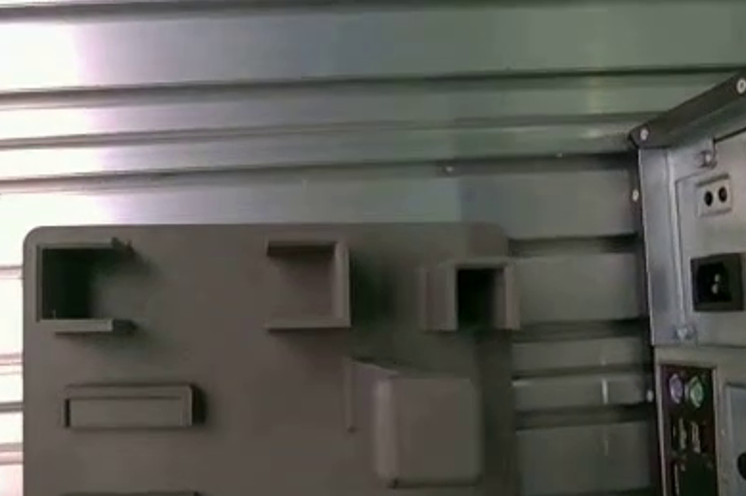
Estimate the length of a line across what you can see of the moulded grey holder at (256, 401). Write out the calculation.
Physical size ≈ 21.4 cm
Edge pixels: (26, 462), (511, 457)
Apparent size = sqrt((511 - 26)^2 + (462 - 457)^2) = 485 px
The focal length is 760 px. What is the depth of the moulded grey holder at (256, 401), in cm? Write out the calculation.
Depth = focal length * physical size / apparent size = 760 * 21.4 / 485 = 33.5 cm
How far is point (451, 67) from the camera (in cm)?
35.3
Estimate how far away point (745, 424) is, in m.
0.28
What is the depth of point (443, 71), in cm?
35.2
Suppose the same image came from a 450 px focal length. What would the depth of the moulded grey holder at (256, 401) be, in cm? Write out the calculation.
Depth = focal length * physical size / apparent size = 450 * 21.4 / 485 = 19.9 cm
